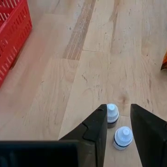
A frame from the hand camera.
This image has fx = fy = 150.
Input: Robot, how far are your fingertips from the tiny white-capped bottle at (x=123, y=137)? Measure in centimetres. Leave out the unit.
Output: 4.0
